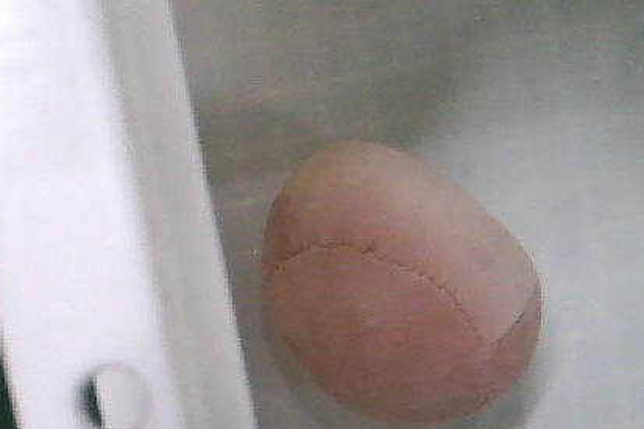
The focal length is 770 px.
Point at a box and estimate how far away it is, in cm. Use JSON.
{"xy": [99, 287], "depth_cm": 6.8}
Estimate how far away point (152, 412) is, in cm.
6.9
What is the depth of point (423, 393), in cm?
21.3
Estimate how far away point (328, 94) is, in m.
0.279
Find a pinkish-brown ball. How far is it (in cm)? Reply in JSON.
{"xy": [401, 287], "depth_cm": 20.4}
